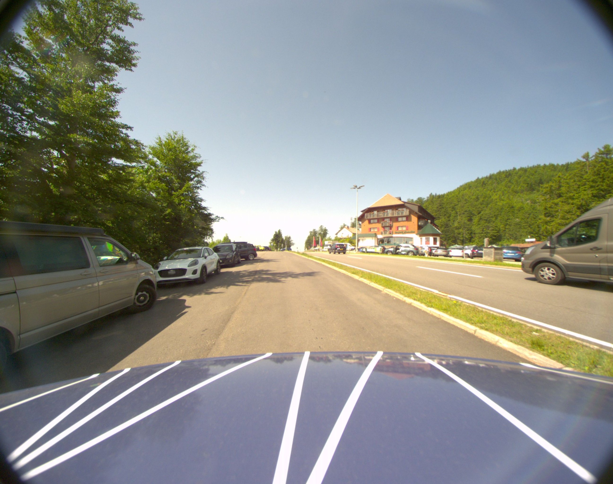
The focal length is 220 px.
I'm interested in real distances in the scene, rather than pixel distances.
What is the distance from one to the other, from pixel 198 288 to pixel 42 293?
539cm

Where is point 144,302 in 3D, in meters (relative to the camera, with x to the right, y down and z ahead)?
(-3.99, 1.42, 5.27)

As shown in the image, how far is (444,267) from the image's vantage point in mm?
12688

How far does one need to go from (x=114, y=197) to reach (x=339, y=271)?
10.3 m

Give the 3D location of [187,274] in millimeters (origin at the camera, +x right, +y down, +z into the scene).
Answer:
(-4513, 1137, 8056)

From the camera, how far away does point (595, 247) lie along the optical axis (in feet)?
18.9

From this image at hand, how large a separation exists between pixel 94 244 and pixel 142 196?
34.3 feet

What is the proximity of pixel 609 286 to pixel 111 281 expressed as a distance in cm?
1172

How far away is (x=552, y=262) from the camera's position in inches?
261

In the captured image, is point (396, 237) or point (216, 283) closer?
point (216, 283)

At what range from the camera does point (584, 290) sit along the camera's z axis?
592cm

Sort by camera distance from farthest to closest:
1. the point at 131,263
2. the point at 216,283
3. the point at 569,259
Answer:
the point at 216,283
the point at 569,259
the point at 131,263

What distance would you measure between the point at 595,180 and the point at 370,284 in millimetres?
61990

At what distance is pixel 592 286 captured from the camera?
5.77 m

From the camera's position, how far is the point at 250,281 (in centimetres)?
926

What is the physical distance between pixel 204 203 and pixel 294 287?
1235 centimetres

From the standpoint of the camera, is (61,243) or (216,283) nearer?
(61,243)

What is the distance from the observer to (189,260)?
9.08 metres

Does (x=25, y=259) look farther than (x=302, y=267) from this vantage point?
No

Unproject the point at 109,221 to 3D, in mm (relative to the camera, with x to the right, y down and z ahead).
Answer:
(-7249, -848, 7888)

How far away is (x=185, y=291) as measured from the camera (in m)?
8.15

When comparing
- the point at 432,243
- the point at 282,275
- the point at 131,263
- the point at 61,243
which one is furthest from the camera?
the point at 432,243

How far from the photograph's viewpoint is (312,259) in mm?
19610
